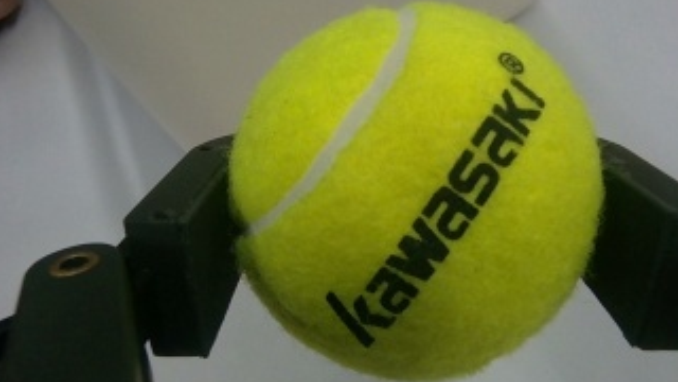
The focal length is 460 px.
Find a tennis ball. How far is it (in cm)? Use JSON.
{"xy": [416, 170], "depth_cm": 6.7}
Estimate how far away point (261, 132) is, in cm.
7.7
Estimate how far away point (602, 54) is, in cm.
27.1
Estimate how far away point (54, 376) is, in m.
0.05
